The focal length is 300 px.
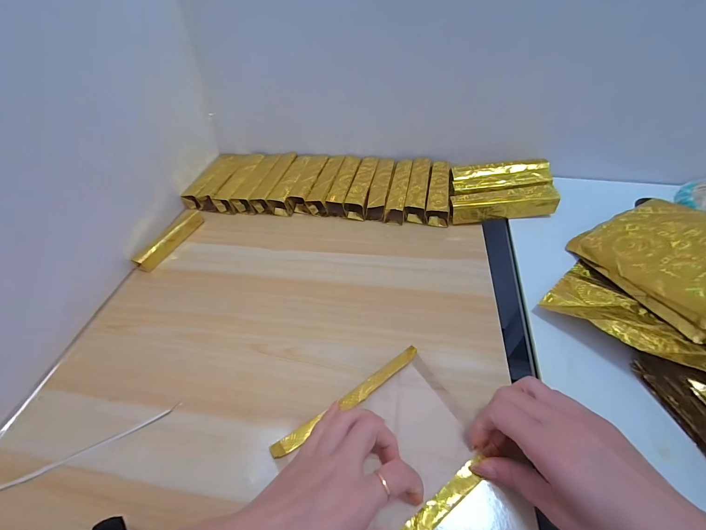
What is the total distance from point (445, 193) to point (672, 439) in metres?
0.327

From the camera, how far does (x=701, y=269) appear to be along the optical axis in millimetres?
267

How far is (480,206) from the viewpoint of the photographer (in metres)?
0.404

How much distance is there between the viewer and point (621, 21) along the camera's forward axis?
59.5 centimetres

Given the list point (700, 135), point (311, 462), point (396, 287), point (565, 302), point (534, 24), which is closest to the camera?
point (311, 462)

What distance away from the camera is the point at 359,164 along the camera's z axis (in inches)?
19.62

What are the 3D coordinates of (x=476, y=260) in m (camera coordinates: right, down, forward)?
(0.156, -0.006, 0.381)

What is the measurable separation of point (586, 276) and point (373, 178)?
301mm

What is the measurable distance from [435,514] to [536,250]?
0.302m

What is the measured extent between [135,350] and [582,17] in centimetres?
100.0

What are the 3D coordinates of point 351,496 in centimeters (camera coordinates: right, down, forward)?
(-0.1, 14.0, 18.2)

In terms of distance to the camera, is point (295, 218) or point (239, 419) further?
point (295, 218)

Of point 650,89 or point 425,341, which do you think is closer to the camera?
point 425,341

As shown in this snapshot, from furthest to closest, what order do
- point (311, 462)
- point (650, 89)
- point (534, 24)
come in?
point (534, 24), point (650, 89), point (311, 462)

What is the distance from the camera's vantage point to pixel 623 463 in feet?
0.584

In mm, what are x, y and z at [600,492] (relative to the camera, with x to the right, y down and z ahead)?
(137, 126, 168)

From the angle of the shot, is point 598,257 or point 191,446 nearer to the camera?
point 191,446

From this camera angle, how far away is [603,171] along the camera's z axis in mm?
705

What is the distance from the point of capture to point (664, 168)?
595 mm

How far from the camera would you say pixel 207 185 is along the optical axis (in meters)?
0.484

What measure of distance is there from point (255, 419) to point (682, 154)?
0.835 metres

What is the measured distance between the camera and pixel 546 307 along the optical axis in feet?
0.988

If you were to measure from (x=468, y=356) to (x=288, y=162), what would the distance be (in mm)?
409
